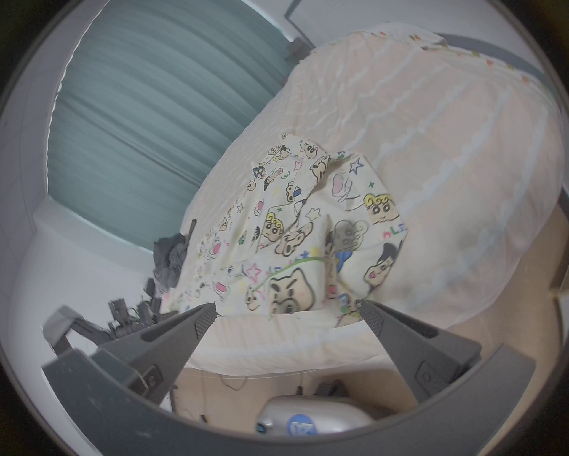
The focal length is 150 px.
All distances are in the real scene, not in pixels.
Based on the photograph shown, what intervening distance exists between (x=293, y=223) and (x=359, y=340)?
0.18m

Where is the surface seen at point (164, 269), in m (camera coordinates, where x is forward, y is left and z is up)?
(0.663, 0.627, -0.215)

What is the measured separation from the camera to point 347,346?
131 mm

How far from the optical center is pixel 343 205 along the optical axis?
19.2cm

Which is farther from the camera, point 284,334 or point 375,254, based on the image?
point 284,334

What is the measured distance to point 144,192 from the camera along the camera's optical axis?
1469 mm

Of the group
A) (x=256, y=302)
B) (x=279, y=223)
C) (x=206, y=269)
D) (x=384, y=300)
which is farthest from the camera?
(x=206, y=269)

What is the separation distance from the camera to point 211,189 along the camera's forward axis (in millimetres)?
930

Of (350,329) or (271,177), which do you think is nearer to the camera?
(350,329)

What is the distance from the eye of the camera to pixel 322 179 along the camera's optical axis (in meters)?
0.23

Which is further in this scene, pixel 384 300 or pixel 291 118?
pixel 291 118

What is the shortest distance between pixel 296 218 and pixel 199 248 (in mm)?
489

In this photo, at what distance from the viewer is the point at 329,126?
285mm

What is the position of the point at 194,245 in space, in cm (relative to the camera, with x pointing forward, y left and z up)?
(66.9, 43.0, -8.2)

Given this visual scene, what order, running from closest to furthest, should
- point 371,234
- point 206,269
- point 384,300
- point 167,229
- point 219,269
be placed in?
point 384,300, point 371,234, point 219,269, point 206,269, point 167,229

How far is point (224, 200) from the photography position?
1.906 feet

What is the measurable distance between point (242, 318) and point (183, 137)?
1.76 meters

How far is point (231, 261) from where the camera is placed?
0.33 metres

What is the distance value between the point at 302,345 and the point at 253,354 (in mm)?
103

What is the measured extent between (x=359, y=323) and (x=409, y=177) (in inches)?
6.49

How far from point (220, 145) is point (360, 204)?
169.0cm

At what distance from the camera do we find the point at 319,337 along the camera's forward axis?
148mm

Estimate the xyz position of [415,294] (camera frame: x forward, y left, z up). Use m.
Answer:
(0.102, -0.116, -0.059)
